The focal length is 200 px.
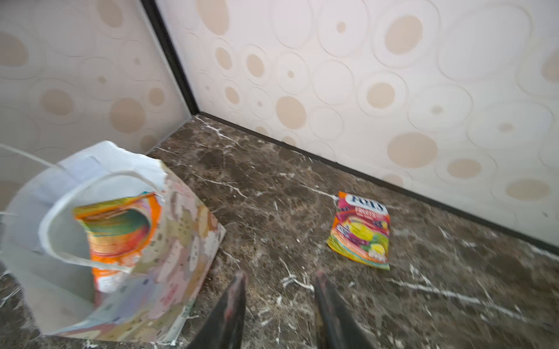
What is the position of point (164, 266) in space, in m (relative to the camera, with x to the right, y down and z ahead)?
(-0.137, 0.105, 0.232)

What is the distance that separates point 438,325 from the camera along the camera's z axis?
0.359 m

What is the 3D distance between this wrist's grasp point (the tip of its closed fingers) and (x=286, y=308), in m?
0.352

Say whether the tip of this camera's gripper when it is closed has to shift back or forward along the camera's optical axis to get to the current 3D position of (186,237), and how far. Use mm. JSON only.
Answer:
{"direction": "forward", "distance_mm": 189}

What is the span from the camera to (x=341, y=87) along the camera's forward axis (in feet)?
1.529

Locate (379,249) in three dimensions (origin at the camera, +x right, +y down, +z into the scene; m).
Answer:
(0.212, 0.151, 0.412)

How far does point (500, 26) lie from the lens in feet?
0.932

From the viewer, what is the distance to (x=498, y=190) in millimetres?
436

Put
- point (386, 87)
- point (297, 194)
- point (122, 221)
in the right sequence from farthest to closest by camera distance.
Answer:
point (297, 194), point (386, 87), point (122, 221)

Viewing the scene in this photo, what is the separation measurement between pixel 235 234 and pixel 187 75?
0.580 meters

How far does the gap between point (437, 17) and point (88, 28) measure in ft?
2.456

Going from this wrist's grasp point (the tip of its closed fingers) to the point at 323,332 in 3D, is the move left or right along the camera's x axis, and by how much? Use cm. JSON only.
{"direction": "right", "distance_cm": 1.8}

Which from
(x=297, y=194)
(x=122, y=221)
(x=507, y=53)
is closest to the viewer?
(x=122, y=221)

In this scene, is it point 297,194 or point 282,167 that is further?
point 282,167

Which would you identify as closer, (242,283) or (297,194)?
(242,283)

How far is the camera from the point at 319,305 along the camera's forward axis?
0.261 ft

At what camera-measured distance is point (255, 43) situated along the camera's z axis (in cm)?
49.9

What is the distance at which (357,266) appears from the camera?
42.3 cm

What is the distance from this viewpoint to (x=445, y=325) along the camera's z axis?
35.7cm

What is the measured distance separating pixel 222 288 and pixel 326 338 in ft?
1.319

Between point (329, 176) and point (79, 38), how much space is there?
0.711 m

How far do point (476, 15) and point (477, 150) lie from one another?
0.797ft

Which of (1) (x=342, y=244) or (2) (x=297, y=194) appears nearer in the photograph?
(1) (x=342, y=244)

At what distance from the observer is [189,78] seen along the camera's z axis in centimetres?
72.2

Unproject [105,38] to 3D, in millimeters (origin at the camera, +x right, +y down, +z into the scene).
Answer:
(-459, -332, 515)

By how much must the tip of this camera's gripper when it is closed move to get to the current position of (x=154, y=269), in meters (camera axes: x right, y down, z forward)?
(-0.137, 0.050, 0.122)

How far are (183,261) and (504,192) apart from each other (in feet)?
2.167
